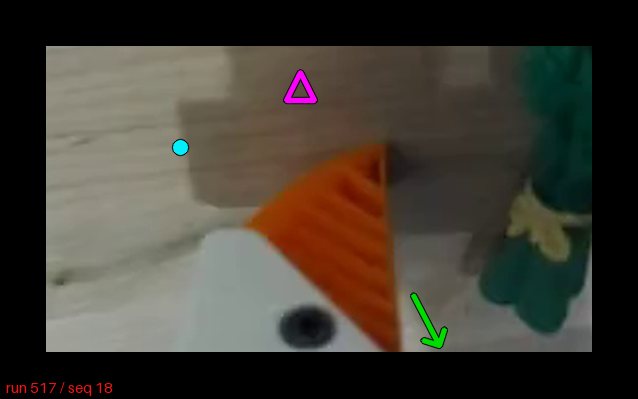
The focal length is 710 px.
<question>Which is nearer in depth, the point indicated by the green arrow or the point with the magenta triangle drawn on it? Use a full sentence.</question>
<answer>Of the two, the point indicated by the green arrow and the point with the magenta triangle drawn on it, the one nearest the camera is the point with the magenta triangle drawn on it.</answer>
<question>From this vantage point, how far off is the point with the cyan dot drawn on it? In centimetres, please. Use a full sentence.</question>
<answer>The distance from the camera to the point with the cyan dot drawn on it is 18.5 cm.</answer>
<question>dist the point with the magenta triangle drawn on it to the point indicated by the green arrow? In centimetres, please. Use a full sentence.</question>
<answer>The distance from the point with the magenta triangle drawn on it to the point indicated by the green arrow is 10.8 cm.</answer>
